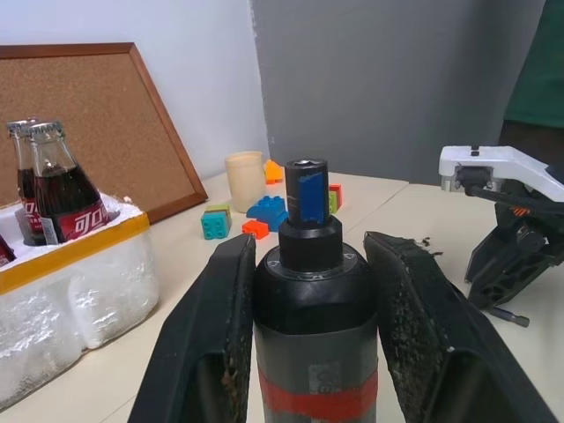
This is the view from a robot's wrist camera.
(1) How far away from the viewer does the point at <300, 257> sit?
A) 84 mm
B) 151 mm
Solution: A)
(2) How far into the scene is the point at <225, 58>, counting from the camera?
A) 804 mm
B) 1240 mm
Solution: A)
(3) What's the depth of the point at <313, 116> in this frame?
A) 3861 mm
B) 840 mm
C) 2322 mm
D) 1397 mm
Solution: B)
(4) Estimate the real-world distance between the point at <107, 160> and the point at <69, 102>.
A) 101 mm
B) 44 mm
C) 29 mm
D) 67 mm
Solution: A)
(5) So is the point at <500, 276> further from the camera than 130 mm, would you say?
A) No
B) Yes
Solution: B)
